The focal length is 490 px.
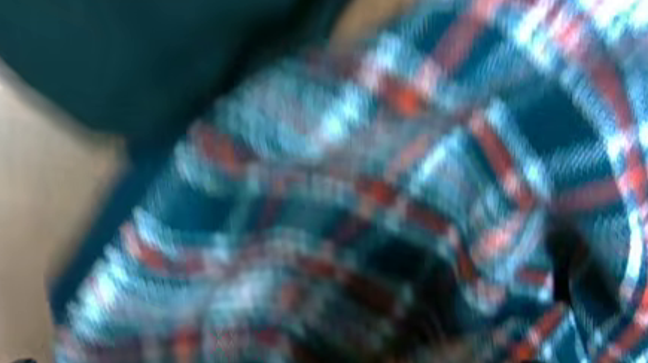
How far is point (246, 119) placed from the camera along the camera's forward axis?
12.5 cm

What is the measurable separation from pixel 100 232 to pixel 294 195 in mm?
57

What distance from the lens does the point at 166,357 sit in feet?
0.47

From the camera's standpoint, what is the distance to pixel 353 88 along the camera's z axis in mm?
127

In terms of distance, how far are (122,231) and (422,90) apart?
0.09m

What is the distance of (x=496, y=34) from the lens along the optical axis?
0.13 metres

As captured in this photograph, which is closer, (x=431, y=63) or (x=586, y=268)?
(x=431, y=63)

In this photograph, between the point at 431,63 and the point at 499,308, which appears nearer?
the point at 431,63

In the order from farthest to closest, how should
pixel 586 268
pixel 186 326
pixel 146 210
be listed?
pixel 586 268 > pixel 186 326 > pixel 146 210

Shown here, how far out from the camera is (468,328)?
0.17m

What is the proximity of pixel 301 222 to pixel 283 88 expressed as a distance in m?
0.05

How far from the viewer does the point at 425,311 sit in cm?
17.4

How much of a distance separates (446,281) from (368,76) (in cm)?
8.3

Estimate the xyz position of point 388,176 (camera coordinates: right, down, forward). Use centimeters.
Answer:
(2.0, -0.2, 15.9)

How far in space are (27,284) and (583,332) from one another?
19.5 cm

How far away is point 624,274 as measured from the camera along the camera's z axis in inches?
6.37

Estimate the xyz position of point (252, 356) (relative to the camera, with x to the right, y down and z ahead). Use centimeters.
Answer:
(-2.5, 6.0, 16.2)

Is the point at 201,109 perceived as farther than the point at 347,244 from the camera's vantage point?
No

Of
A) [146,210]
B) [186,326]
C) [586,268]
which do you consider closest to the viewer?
[146,210]

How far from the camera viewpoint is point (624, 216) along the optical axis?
0.506 ft

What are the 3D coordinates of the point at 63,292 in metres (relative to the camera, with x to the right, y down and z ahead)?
(-0.073, 0.031, 0.127)

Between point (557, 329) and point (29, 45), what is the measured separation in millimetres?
188

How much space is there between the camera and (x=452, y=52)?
13.0 cm
